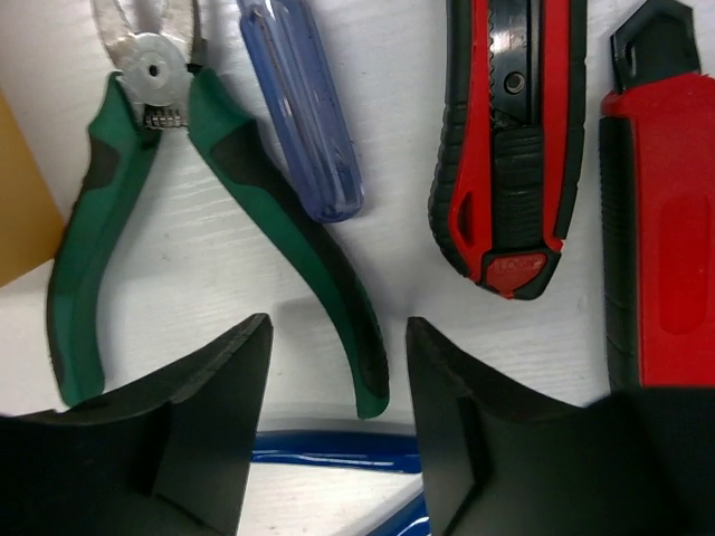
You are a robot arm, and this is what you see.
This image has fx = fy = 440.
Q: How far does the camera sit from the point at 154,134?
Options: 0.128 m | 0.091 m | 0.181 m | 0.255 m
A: 0.128 m
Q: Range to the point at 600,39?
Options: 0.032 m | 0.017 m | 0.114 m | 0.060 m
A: 0.114 m
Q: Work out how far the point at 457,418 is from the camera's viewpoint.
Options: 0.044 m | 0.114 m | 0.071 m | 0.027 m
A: 0.071 m
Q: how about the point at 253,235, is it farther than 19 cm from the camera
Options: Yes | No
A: No
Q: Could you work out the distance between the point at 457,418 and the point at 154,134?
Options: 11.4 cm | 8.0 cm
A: 11.4 cm
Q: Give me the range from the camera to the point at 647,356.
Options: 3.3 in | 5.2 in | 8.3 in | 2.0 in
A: 5.2 in
